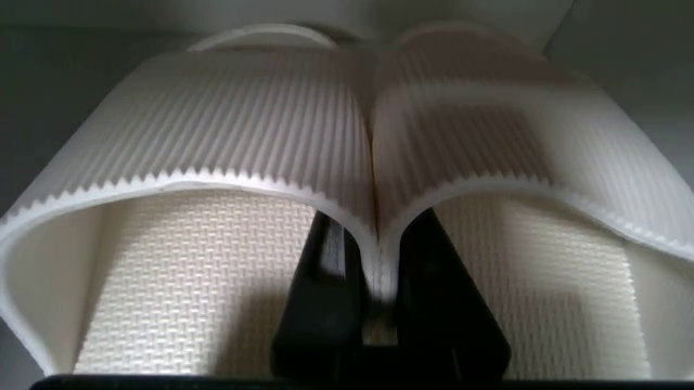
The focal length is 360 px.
the point at <37, 130>/the point at <101, 29> farther from lens = point at <101, 29>
the point at <97, 67> range from camera (millimeters) = 186
the point at <97, 67> ↔ the point at <101, 29> distance (millimeters) = 25
distance from the point at <114, 47> to the point at <561, 28> (millimeters) = 236
the point at <561, 28> depth from viewpoint (millimeters) = 175
